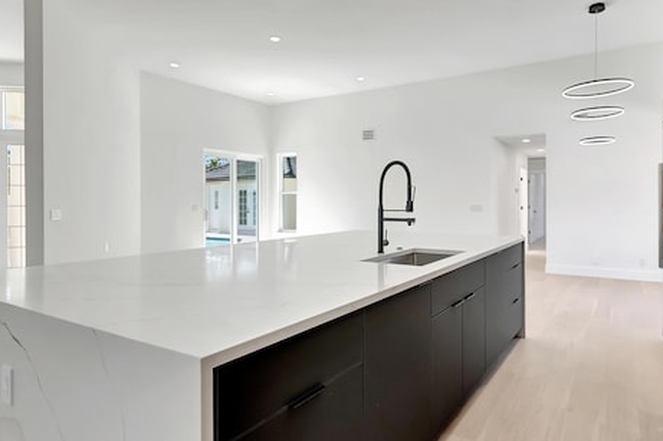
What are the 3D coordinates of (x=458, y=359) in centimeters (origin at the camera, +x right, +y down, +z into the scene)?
(65, 70, 220)

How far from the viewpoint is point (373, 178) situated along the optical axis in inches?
316

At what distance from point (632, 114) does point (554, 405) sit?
16.0ft

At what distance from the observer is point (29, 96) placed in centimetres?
454

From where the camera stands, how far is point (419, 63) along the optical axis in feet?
20.7

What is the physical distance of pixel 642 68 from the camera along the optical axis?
5.31m

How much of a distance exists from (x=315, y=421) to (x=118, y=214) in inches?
204

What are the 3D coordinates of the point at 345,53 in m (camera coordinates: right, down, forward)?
(0.22, -2.30, 5.94)

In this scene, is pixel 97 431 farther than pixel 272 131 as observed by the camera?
No

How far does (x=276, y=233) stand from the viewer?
9536 millimetres

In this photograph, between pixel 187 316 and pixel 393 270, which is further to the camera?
pixel 393 270

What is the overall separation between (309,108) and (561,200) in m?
5.05

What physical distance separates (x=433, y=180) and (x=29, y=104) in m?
5.45

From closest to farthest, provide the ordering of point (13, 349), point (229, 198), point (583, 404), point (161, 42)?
point (13, 349) < point (583, 404) < point (161, 42) < point (229, 198)

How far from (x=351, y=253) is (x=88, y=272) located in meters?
1.21

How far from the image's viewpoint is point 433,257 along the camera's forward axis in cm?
264

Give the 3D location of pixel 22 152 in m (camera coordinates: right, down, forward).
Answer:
(-4.71, -1.07, 7.35)

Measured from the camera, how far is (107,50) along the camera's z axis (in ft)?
18.1

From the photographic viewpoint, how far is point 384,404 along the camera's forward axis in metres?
1.55

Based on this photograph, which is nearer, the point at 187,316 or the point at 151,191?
the point at 187,316

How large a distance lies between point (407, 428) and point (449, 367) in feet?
1.57

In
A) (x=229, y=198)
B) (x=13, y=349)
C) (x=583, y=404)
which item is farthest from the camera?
(x=229, y=198)

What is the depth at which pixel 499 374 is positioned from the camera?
2811 mm
